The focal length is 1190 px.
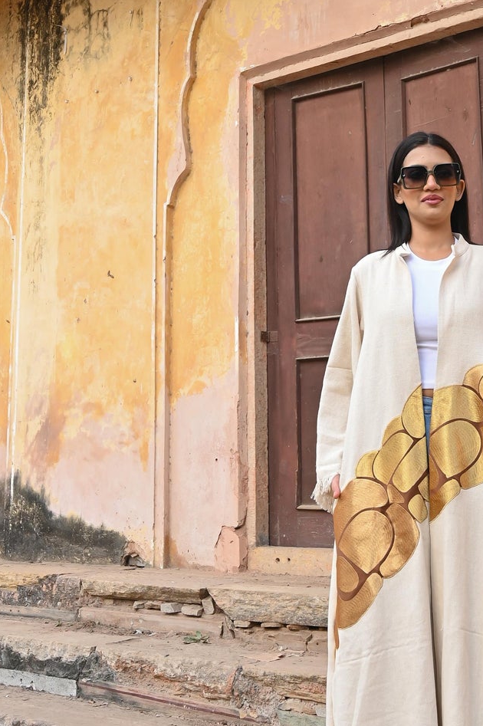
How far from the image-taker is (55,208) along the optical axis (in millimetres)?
6373

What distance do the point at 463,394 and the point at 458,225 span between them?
0.45 meters

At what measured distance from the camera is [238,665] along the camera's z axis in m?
4.01

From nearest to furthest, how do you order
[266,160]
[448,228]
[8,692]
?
[448,228], [8,692], [266,160]

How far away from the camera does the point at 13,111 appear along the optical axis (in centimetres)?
674

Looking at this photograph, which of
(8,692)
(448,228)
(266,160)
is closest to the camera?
(448,228)

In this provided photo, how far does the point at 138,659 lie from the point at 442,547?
6.71 ft

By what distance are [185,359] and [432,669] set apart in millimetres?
3260

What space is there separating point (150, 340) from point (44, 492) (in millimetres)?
1061

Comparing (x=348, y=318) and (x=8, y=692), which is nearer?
(x=348, y=318)

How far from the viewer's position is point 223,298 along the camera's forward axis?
5487 mm

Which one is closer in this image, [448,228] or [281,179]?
[448,228]

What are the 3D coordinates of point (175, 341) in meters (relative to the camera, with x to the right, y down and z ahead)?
(-0.31, -0.11, 5.70)

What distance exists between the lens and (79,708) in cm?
432

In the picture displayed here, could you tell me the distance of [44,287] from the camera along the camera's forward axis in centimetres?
640

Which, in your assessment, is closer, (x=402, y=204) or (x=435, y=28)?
(x=402, y=204)

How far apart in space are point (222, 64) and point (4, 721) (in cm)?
305

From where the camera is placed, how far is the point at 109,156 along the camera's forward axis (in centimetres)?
609

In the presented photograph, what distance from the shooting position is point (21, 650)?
4.76 m

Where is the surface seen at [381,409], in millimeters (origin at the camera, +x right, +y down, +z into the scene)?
(310, 101, 2652)

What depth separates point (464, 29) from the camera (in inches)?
185

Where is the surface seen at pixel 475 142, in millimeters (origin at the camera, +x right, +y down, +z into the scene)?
(943, -887, 4694)

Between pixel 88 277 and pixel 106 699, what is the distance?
2.40 metres
